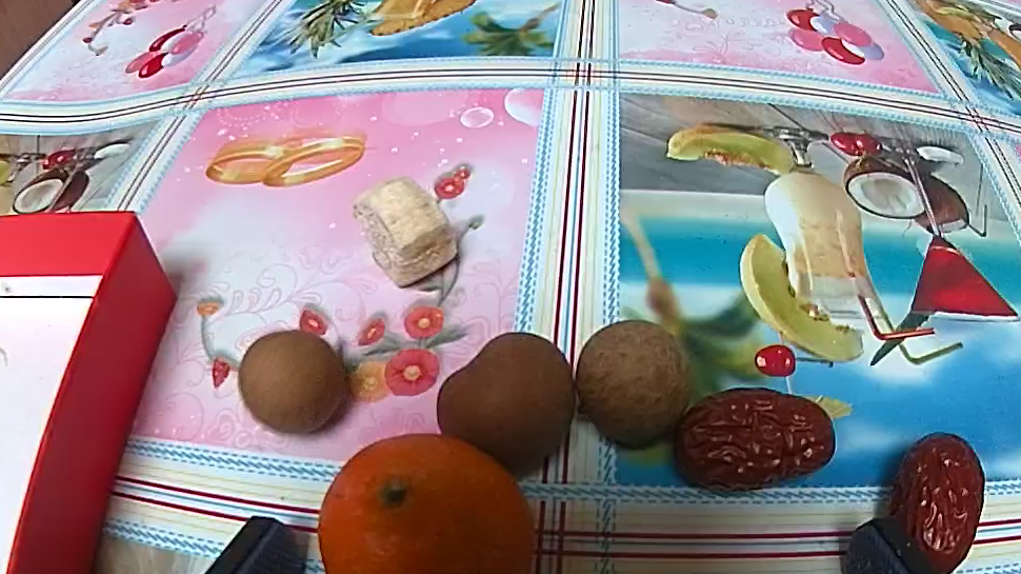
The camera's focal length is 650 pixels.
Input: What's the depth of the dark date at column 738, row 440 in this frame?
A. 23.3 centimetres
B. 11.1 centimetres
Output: B
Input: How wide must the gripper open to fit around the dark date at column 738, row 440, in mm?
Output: 18 millimetres
